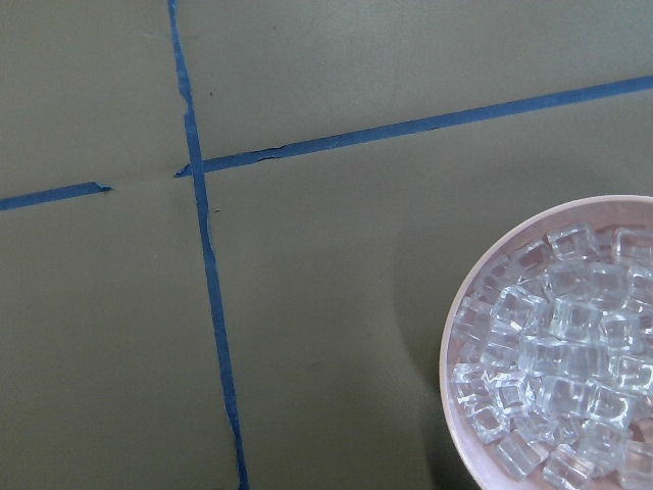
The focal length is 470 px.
**Length of the straight line joining point (x=510, y=237) and point (x=72, y=67) (cm)?**
37.2cm

**whats closer to the camera point (x=72, y=67) or point (x=510, y=237)**
point (x=510, y=237)

**how far away is point (x=236, y=315) from the camera in this shot
Answer in cm.**
37.5cm

**Could you work out the distance between point (x=482, y=133) and point (x=236, y=315) (cm)?**
24.0cm

**Would you say point (x=328, y=15) sits under 20cm away from the camera?**
no

**From this vantage point, how far off is point (x=335, y=41) (cm)?**
37.9cm

**Find the real distance, not the image one, between point (x=328, y=15) and point (x=335, y=41). Answer in cm.**
2.2cm

